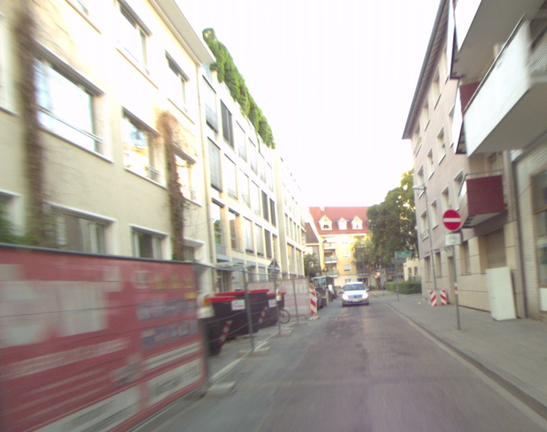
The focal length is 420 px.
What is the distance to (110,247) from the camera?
14.0m

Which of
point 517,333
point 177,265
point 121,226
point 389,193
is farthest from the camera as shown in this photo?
point 389,193

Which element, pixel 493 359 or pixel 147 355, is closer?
pixel 147 355

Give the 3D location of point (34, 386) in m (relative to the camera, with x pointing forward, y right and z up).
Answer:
(3.42, -1.74, -1.30)

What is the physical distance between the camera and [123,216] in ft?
48.4

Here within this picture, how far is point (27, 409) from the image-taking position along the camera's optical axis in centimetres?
328

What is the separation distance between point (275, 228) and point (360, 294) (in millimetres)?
13720

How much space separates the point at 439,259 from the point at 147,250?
1472 cm

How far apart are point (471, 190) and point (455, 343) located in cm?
465

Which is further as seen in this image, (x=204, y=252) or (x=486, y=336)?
(x=204, y=252)

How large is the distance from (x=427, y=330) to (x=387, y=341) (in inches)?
81.0

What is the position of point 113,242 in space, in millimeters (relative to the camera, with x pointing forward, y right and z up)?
(14009, -4622, -925)

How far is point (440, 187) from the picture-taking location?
2004 centimetres

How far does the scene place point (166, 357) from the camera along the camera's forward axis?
17.3 feet

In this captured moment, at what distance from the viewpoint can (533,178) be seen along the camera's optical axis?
9571mm

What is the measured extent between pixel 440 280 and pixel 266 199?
19.3 m

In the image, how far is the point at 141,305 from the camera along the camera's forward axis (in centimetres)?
496

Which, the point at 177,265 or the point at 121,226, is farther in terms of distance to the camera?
the point at 177,265

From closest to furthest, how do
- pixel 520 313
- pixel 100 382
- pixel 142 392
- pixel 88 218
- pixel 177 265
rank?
pixel 100 382 < pixel 142 392 < pixel 520 313 < pixel 88 218 < pixel 177 265

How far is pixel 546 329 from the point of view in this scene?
28.6 feet

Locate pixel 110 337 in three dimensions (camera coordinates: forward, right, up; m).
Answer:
(4.36, -1.53, -1.20)

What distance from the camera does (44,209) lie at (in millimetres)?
11160

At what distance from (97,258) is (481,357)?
11591 millimetres
